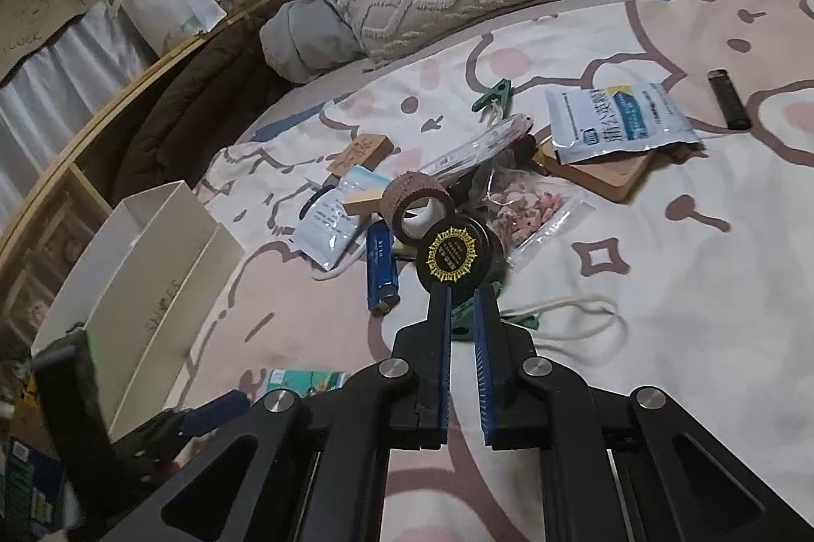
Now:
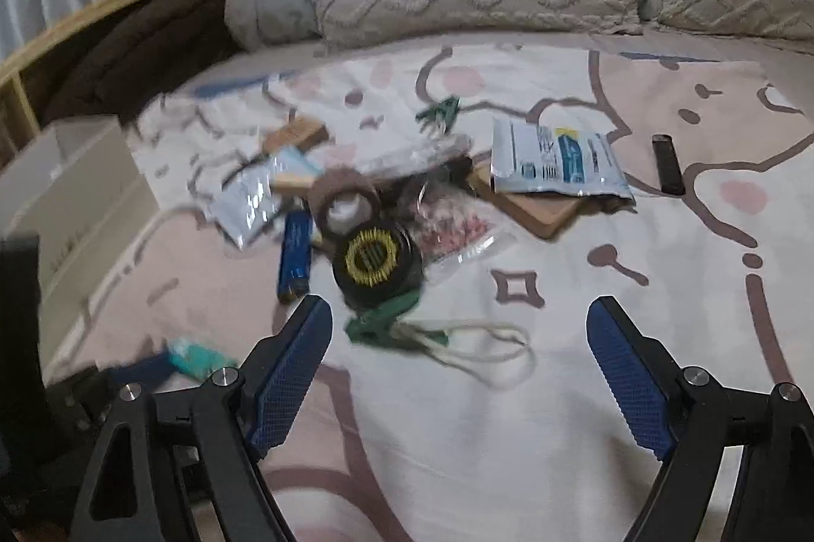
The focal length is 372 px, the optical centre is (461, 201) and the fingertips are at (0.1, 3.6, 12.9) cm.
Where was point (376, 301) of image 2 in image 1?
[463, 297]
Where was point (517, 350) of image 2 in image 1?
[608, 321]
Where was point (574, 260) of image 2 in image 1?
[652, 218]
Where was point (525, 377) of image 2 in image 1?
[619, 347]
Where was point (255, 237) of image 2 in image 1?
[340, 257]
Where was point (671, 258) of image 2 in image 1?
[749, 198]
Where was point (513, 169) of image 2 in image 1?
[575, 138]
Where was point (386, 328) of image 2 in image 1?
[475, 321]
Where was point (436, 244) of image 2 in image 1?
[514, 229]
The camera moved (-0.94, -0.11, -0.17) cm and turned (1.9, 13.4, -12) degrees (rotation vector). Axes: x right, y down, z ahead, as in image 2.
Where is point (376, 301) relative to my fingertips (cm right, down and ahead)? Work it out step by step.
Match in image 1: (463, 297)
Lens distortion: too large to triangulate
Depth ~ 18.3 cm
Right of the camera ~ -4.4 cm
Down from the camera ~ 5.2 cm
Offset = (right, down, depth) - fingertips = (-4.4, 5.2, 18.3) - (0.1, 3.6, 12.9) = (-4.5, 1.6, 5.4) cm
Between the fingers? no
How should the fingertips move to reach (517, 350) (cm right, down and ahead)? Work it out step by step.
Match in image 1: (608, 321)
Lens distortion: too large to triangulate
Depth ~ 15.9 cm
Right of the camera ~ 2.6 cm
Down from the camera ~ 6.8 cm
Offset = (right, down, depth) - fingertips = (2.6, 6.8, 15.9) - (0.1, 3.6, 12.9) = (2.5, 3.2, 3.0) cm
Between the fingers? no
